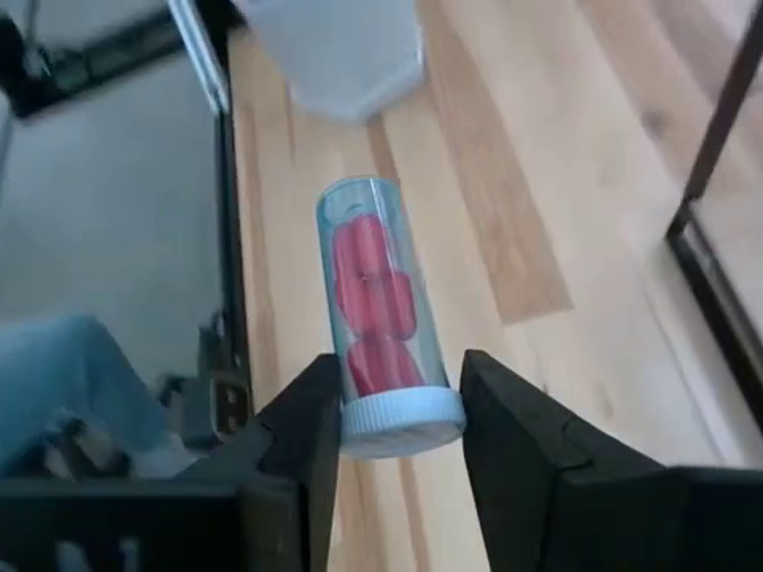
How far is the white cap @ 402,421 from where the fingertips are (metres)?
0.017
